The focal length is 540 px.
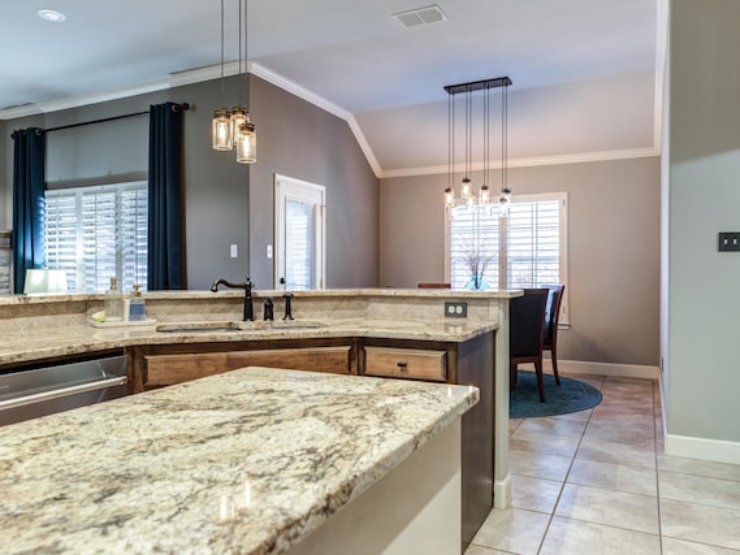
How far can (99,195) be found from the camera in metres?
5.44

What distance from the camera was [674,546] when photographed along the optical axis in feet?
7.52

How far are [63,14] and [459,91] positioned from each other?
3373 millimetres

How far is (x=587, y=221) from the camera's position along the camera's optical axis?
20.1 feet

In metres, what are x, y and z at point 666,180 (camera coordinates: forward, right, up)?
(3.74, 2.03, 0.67)

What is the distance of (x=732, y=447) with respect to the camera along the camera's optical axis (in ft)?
10.6

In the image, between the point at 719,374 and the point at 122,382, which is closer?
the point at 122,382

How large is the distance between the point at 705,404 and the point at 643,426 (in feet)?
2.71

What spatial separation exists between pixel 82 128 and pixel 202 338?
425 cm

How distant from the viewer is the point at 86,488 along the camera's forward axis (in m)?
0.68

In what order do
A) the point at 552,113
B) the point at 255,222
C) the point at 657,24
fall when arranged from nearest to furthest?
the point at 657,24
the point at 255,222
the point at 552,113

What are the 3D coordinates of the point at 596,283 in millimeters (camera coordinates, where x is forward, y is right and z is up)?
(6094, 2521, -72)

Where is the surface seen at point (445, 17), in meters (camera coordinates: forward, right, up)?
(3.79, 0.52, 1.81)

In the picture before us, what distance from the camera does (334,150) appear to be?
19.5ft

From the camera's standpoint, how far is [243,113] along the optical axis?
8.53 ft

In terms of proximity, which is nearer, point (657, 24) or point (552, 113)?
point (657, 24)

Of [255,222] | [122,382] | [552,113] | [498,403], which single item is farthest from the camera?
[552,113]

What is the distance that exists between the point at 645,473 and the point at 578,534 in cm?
94

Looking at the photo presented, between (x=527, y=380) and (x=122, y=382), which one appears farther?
(x=527, y=380)

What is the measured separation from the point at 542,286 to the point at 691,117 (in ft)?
10.3

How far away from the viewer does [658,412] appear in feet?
14.5

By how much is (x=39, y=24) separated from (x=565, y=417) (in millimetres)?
4931

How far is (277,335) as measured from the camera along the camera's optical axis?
244cm
